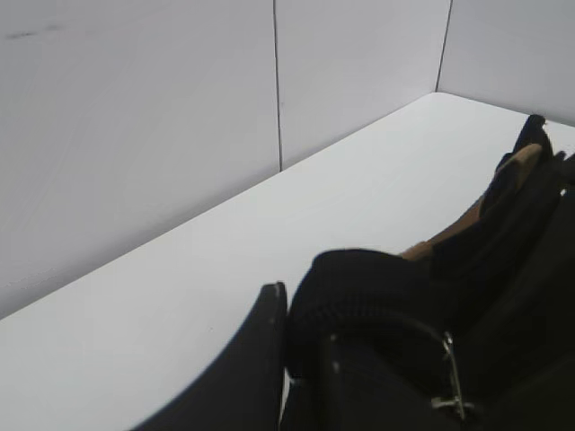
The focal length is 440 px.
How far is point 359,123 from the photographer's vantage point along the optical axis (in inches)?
29.01

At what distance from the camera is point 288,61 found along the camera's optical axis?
0.564 m

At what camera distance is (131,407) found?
32.5cm

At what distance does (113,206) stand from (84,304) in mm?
104

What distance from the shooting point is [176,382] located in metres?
0.342

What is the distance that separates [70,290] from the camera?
1.405 feet

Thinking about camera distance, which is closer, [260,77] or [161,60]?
[161,60]

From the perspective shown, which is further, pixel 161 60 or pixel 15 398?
pixel 161 60

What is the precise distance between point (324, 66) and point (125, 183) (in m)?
0.318

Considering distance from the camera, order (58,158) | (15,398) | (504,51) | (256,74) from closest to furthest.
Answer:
(15,398)
(58,158)
(256,74)
(504,51)

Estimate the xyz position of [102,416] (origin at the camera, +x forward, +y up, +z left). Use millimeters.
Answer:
(320, -154, 132)

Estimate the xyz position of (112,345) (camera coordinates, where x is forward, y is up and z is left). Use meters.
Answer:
(0.373, -0.121, 0.146)

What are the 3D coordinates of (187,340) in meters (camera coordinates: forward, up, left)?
(0.375, -0.118, 0.085)

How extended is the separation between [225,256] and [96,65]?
0.219 metres

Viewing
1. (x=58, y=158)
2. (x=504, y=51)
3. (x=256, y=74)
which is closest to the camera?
(x=58, y=158)

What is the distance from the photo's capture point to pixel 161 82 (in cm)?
44.7

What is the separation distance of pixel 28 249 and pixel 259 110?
29.8cm

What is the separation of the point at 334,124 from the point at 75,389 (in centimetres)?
49.5

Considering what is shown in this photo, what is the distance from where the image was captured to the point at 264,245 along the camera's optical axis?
0.482m

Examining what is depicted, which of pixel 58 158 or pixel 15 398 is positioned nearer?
pixel 15 398

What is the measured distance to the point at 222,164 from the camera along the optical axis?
551 mm

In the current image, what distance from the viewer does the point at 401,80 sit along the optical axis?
0.777m

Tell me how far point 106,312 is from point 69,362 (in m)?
0.055
